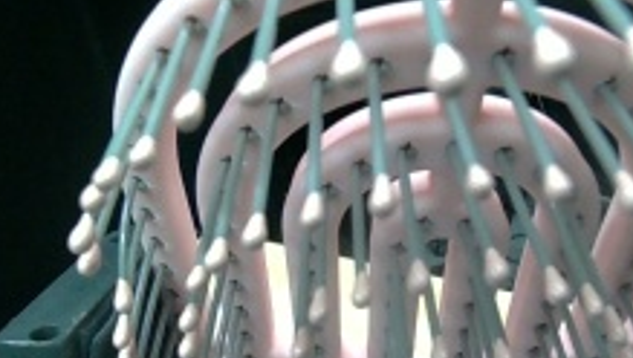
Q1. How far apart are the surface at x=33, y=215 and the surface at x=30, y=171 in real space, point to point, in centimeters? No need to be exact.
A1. 8cm

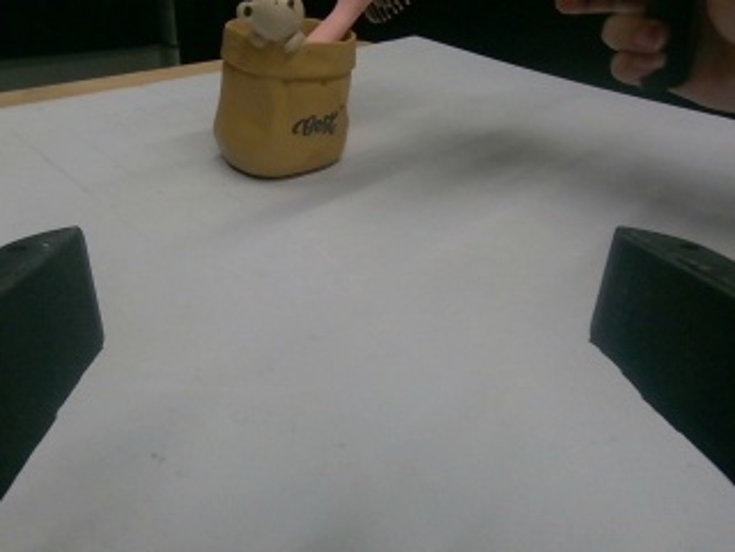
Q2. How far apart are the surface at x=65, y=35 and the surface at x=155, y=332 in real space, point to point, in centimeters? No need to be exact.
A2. 170cm

